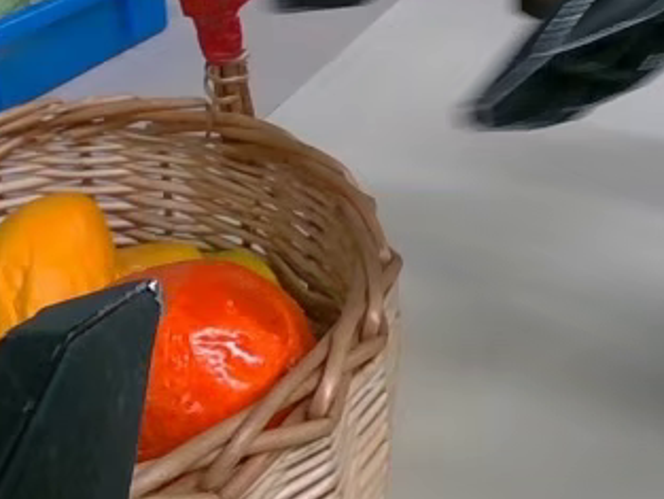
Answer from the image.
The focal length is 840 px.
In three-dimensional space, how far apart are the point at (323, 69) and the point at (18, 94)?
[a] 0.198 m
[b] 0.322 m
[a] 0.198 m
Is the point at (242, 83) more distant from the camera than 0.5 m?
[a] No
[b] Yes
[a] No
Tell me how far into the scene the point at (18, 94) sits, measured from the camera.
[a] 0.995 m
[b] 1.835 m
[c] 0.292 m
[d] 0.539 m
[d] 0.539 m
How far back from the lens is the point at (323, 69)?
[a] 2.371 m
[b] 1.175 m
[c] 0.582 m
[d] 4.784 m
[c] 0.582 m
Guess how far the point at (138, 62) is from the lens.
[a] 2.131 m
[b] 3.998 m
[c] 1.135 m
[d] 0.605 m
[d] 0.605 m
